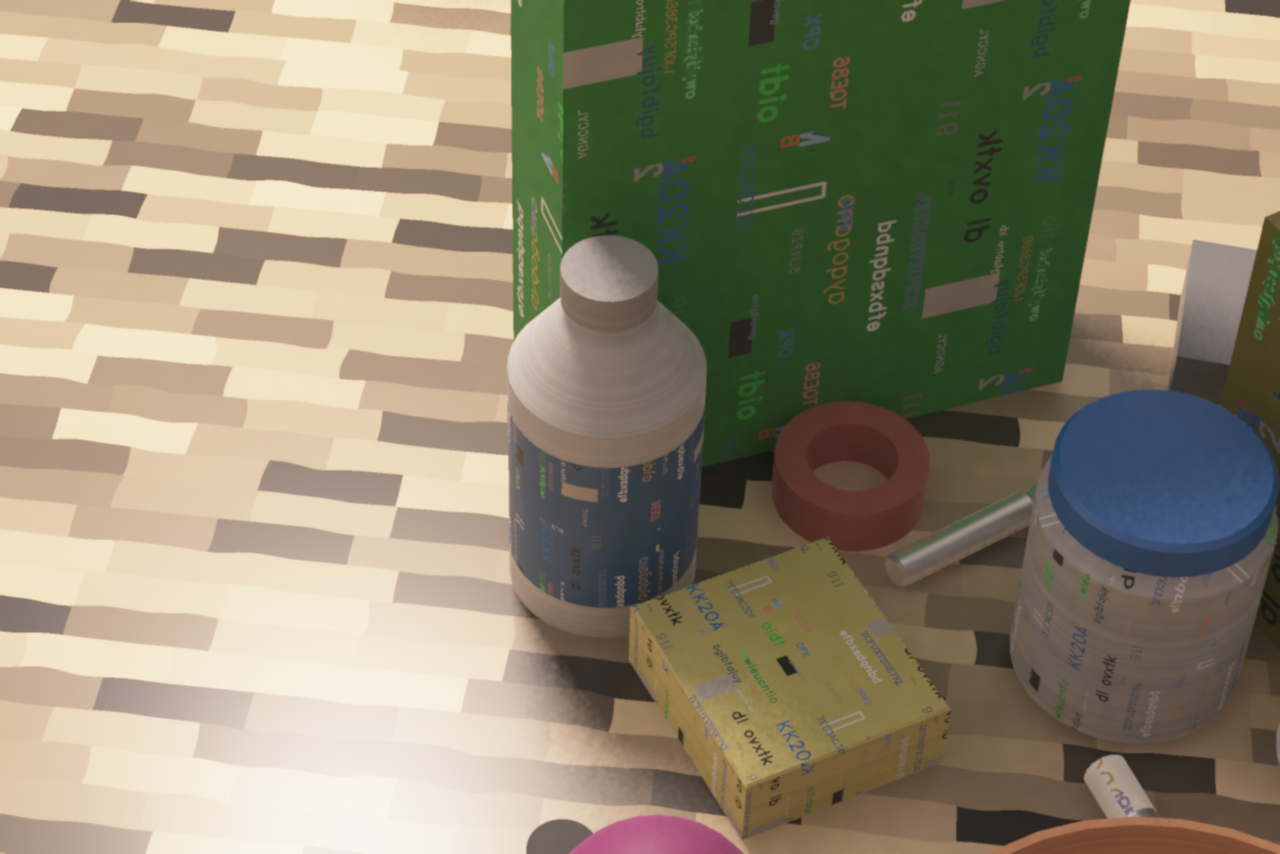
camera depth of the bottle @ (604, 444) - 0.912 m
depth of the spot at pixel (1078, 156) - 0.986 m
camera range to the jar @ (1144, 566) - 0.890 m
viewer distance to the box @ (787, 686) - 0.929 m
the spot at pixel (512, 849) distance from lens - 0.917 m
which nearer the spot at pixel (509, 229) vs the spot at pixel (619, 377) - The spot at pixel (619, 377)
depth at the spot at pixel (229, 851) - 0.914 m
